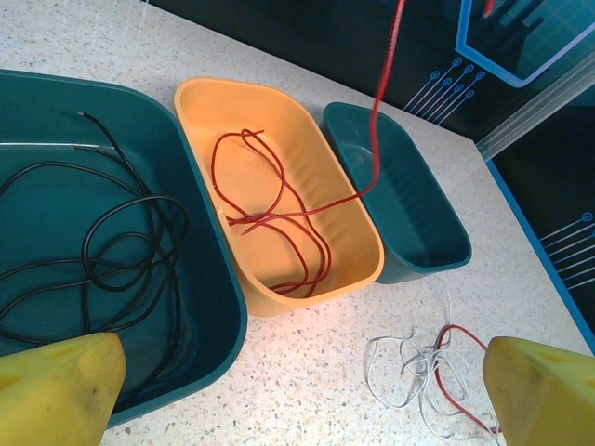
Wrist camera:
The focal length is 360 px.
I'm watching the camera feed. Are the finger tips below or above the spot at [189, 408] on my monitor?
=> In the camera image, the finger tips are above the spot at [189, 408].
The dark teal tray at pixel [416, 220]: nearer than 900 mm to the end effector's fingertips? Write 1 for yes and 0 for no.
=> 1
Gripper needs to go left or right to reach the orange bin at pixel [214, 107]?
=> It's left for the orange bin at pixel [214, 107].
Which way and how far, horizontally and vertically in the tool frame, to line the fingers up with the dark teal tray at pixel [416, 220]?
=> Go 158 mm right and 156 mm down.
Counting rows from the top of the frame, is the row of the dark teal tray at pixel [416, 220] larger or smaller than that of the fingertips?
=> The row number is smaller for the dark teal tray at pixel [416, 220].
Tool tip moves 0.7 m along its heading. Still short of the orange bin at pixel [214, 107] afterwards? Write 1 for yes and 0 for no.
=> 0
